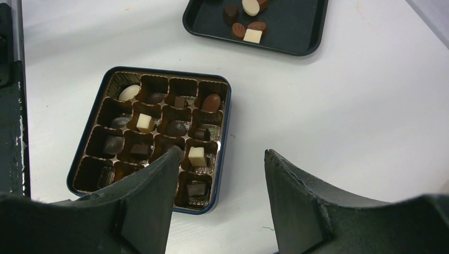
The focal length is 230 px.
Which way should the camera turn, right or left, for the white square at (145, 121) to leave the frame before whatever is at the centre of the current view does?
Right.
If you had to nudge the white square into the gripper's reach, which direction, right or left, in the camera frame would you nudge it?
Right.
